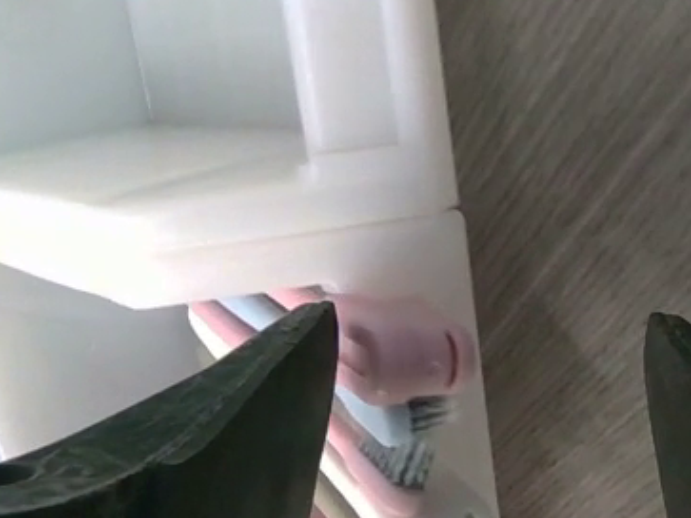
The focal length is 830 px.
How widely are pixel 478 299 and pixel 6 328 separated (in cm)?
16.2

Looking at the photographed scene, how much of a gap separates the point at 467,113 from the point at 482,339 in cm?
6.0

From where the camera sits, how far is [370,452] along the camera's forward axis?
170 mm

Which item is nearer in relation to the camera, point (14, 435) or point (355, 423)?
point (355, 423)

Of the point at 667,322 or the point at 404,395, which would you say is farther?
the point at 404,395

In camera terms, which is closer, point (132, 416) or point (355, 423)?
point (132, 416)

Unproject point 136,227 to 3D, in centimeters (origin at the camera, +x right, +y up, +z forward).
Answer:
(-3.9, 0.6, 16.9)

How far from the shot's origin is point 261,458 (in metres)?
0.108

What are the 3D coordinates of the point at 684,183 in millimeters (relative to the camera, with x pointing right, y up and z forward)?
(68, 15, 156)

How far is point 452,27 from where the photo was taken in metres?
0.191

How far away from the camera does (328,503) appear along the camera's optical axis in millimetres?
202

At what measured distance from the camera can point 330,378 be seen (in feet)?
0.482

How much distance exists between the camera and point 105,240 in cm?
17.5

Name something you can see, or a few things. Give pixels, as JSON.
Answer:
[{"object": "white bin", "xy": [263, 2]}]

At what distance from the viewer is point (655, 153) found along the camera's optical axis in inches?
6.25

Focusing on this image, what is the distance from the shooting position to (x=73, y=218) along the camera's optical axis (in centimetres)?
18.3

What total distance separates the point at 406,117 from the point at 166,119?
157 mm
